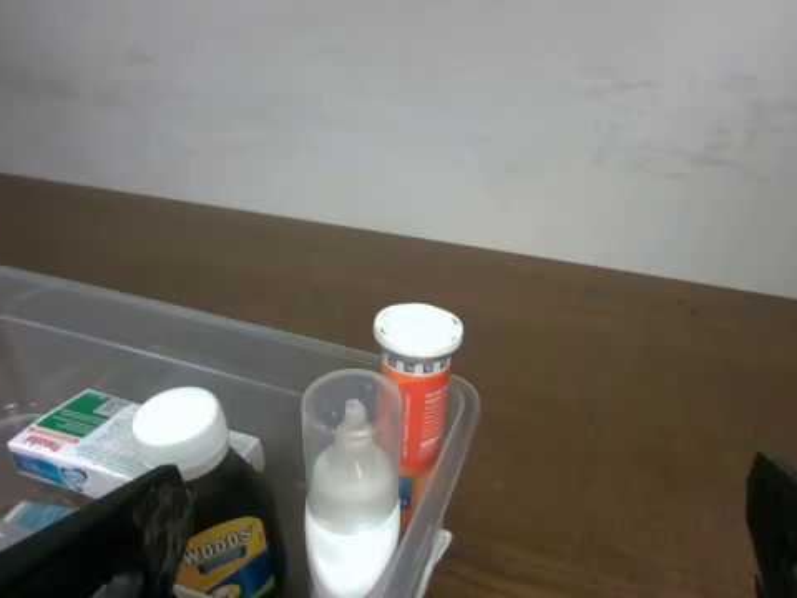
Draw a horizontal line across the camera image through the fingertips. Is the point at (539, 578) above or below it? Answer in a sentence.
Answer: The point at (539, 578) appears below the fingertips in the camera image.
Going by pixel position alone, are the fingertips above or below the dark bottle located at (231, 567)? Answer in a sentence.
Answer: The fingertips appear above the dark bottle located at (231, 567) in the shot.
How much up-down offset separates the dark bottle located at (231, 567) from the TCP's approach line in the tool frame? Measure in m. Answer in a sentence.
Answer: For the arm to point straight at the dark bottle located at (231, 567), its up/down shift in the gripper's own frame is 0.114 meters down.
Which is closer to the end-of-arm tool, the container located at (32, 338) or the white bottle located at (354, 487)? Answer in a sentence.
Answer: Looking at the container located at (32, 338) and the white bottle located at (354, 487), the one closer to the robot's fingers is the white bottle.
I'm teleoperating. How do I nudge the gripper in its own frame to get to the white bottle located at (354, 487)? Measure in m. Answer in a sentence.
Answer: The fingertips will meet the white bottle located at (354, 487) after a gripper-frame move of 0.029 meters left, 0.051 meters down and 0.054 meters forward.
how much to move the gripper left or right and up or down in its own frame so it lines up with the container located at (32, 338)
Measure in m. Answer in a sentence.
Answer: To center the container located at (32, 338) on the tool axis, the gripper moves 0.260 meters left and 0.090 meters down.
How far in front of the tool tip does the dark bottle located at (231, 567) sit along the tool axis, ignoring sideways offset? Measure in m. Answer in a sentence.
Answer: The gripper's remaining advance to be level with the dark bottle located at (231, 567) is 0.076 meters.
